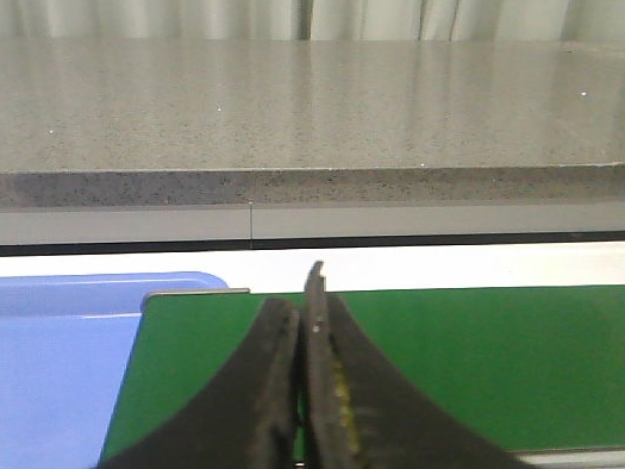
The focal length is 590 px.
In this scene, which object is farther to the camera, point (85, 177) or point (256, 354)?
point (85, 177)

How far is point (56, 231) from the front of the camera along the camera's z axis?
1.900ft

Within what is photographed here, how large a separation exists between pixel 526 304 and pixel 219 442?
403mm

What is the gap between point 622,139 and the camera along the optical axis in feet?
2.216

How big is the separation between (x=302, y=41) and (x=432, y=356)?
86.3cm

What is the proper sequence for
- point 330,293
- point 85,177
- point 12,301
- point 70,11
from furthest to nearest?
point 70,11 → point 85,177 → point 12,301 → point 330,293

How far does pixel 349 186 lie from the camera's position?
0.584 metres

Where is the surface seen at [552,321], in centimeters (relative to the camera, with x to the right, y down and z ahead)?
(16.6, 6.0, 41.6)

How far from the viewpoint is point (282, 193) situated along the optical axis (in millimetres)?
582

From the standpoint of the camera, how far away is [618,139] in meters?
0.675

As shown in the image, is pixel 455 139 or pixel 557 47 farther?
pixel 557 47

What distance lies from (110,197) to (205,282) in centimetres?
14.0

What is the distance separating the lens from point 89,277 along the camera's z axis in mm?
505

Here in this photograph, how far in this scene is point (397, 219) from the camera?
60.8cm

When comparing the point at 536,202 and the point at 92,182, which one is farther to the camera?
the point at 536,202

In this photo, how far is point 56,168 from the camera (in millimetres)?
552

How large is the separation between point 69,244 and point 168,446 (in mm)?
571

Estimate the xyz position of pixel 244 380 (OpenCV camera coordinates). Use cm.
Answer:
(-0.9, 2.0, 8.1)

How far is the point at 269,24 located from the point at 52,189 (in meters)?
0.676

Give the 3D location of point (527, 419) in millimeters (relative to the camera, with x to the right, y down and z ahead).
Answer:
(120, 103, 339)

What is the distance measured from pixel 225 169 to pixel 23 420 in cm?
27.1

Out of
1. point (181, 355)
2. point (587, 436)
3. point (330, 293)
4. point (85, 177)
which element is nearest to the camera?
point (587, 436)

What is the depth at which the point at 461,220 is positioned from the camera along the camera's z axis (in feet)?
2.015
